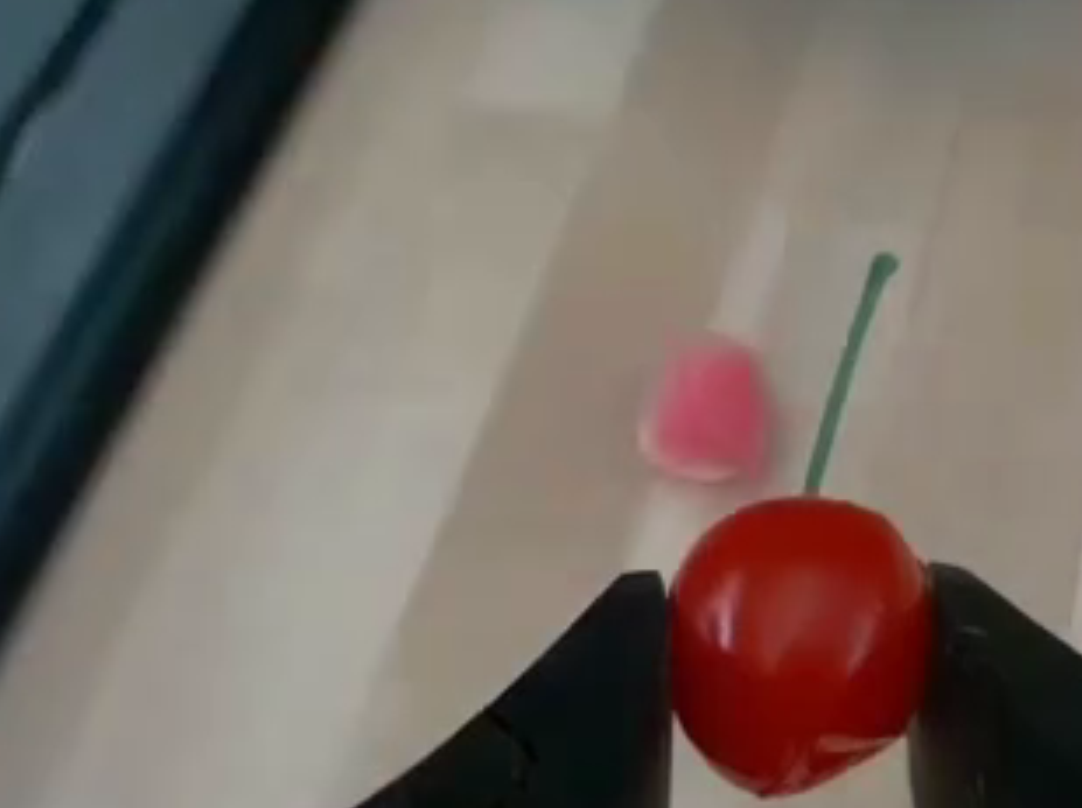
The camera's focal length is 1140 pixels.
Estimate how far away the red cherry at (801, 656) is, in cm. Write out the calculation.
True span ≈ 2.4 cm
Edge pixels: (801, 498), (801, 788)
Span in the image = 788 - 498 = 290 px
Distance from the camera = focal length × true span / span in the image = 1140 × 2.4 / 290 = 9.4 cm
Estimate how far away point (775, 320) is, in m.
0.276
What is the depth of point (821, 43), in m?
0.313
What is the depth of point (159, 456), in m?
0.293
